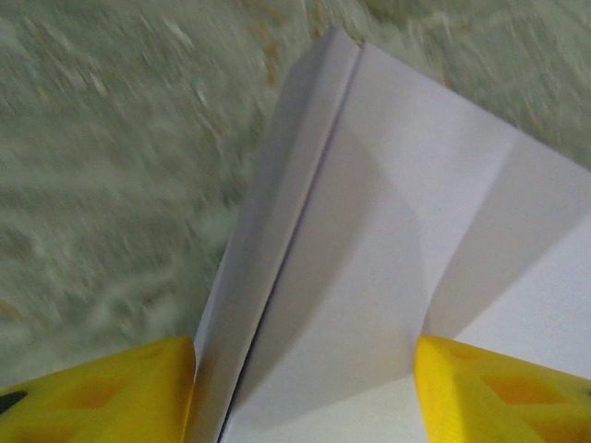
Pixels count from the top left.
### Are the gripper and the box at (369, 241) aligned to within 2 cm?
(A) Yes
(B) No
B

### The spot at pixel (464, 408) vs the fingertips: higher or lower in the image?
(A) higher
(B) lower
B

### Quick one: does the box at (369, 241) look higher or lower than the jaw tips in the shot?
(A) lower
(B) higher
B

